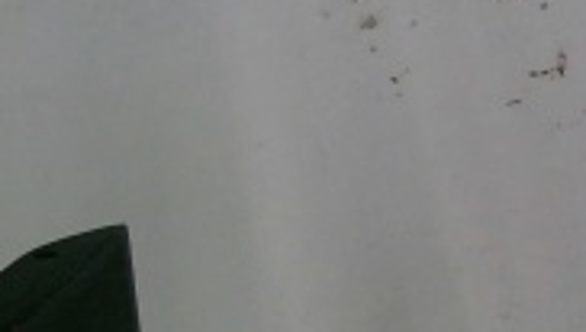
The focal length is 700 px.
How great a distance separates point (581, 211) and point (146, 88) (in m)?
0.151

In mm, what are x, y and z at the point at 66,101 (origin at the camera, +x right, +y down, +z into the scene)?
(-74, -21, 250)

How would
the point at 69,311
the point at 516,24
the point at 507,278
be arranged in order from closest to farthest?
the point at 69,311 → the point at 507,278 → the point at 516,24

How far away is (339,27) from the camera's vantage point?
0.246m

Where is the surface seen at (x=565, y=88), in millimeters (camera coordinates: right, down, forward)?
(93, -27, 230)

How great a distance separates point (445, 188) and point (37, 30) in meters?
0.150

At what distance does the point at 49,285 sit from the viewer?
0.081m

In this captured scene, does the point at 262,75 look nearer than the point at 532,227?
No

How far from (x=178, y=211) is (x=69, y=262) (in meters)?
0.148

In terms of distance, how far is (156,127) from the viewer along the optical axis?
0.243m

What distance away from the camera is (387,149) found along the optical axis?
232 millimetres

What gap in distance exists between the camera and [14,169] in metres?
0.245

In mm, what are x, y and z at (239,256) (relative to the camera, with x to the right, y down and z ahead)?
(-16, 29, 228)

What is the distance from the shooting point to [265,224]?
230 millimetres

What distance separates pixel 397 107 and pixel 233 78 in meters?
0.056

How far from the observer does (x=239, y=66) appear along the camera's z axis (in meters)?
0.246

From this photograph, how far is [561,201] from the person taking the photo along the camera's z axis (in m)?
0.220

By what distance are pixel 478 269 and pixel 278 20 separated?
10.9 cm

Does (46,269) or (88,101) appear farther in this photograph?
(88,101)

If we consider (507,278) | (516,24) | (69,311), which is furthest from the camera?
(516,24)

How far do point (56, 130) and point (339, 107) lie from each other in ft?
0.309

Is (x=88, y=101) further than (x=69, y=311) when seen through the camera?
Yes

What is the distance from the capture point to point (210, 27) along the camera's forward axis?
0.824ft
